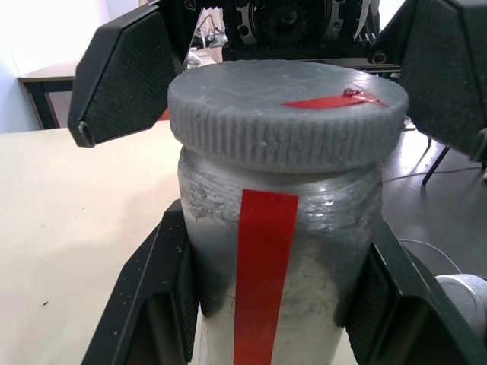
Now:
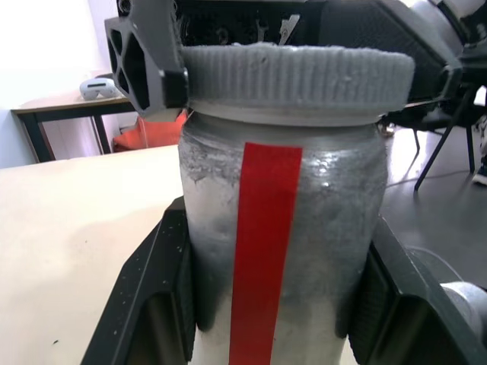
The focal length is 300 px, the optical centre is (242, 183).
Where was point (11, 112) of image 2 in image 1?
[18, 80]
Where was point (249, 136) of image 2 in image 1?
moved
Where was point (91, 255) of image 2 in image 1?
[88, 221]
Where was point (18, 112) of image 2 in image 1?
[25, 80]
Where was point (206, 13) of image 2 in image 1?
out of view
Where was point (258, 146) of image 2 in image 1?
moved
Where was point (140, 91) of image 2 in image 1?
moved
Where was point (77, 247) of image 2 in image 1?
[74, 213]
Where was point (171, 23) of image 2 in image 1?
moved
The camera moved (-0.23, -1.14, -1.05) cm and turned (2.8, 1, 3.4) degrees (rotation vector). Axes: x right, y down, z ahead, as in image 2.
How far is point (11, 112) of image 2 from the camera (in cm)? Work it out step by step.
Match in image 1: (18, 80)
Lens distortion: small
Corrected for the turn = (18, 80) rotated by (-2.8, -1, -3.4) degrees = (8, 108)
Parallax in y = 108 - 112 = -4 px, too small to triangulate
Depth by eye ≈ 91.2 cm
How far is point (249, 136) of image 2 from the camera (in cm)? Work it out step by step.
Match in image 1: it moved, so can't triangulate
Depth by eye ≈ 5.6 cm
